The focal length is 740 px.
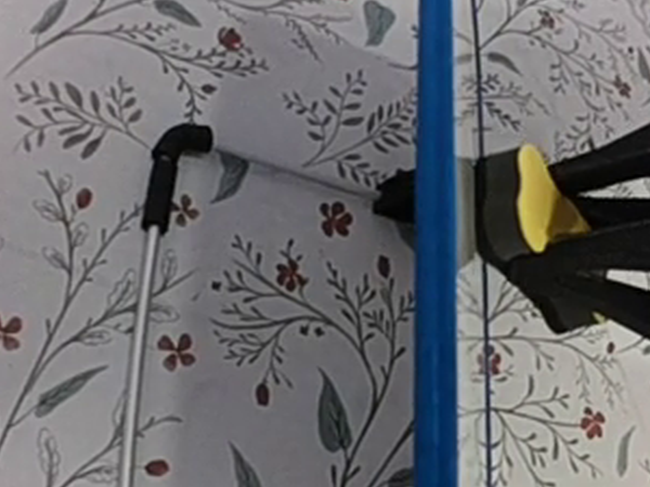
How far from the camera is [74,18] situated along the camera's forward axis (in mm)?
283

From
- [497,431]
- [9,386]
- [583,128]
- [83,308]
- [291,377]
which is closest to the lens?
[9,386]

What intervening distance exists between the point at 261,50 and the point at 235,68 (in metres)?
0.02

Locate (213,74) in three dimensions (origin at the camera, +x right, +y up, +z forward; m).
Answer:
(-0.048, 0.072, 0.308)

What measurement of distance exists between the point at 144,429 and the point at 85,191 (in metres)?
0.09

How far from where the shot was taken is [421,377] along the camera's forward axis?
95mm

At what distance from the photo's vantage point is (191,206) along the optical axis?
0.28 metres

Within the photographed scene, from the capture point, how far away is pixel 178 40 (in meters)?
0.30

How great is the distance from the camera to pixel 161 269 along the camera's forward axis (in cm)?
26.6

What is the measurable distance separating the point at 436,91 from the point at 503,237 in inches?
4.50

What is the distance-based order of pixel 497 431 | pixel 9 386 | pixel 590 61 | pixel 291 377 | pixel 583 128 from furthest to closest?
pixel 590 61 → pixel 583 128 → pixel 497 431 → pixel 291 377 → pixel 9 386

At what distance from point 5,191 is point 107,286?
0.05 m

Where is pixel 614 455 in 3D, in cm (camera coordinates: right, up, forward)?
(14.7, -10.9, 34.7)

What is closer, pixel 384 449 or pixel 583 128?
pixel 384 449

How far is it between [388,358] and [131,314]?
0.355 feet

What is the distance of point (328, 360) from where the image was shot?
0.29 meters

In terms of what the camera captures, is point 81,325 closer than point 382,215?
Yes

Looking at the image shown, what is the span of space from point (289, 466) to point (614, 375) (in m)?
0.20

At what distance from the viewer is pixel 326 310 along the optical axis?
29.5 cm

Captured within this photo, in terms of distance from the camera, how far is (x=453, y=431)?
0.09 m

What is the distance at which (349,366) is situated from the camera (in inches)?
11.47

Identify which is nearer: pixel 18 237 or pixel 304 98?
pixel 18 237

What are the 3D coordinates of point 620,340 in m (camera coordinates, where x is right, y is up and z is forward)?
(0.162, -0.053, 0.381)
